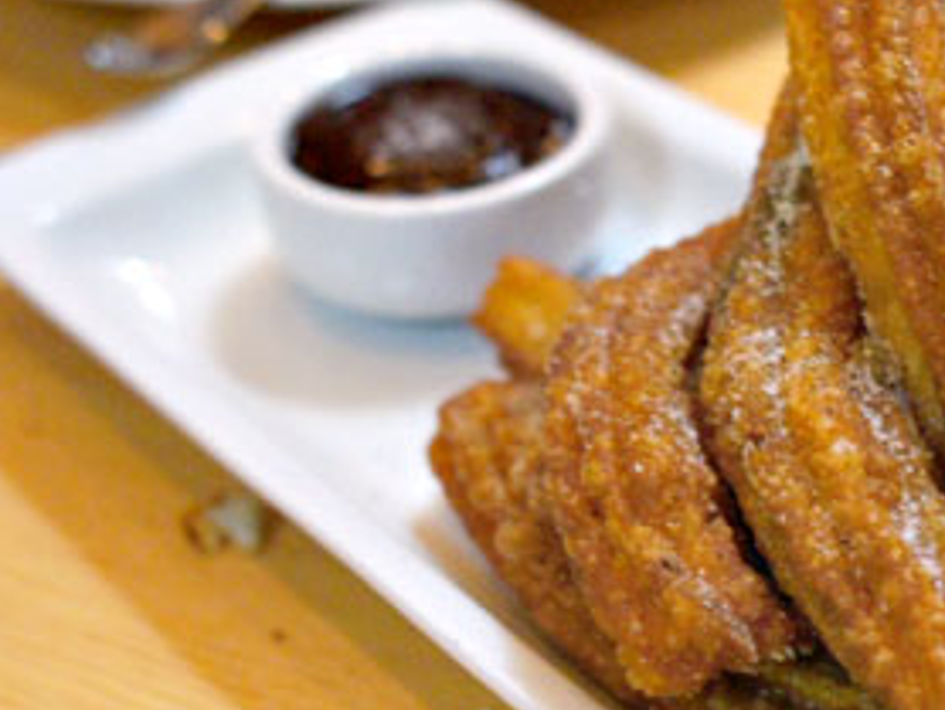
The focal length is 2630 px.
depth reading for the dipping sauce at pixel column 426, row 137 ... 0.506 meters.
depth at the stack of churros at pixel column 841, row 436 ... 0.387 meters.
distance camera to the spot at column 773, row 487 ... 0.386 meters.
the white ceramic ramekin at pixel column 433, row 225 depth (from camera) ... 0.487 meters.
depth to the spot at column 610, row 399 ... 0.407 meters.
viewer distance to the spot at column 144, row 633 ... 0.444 meters.
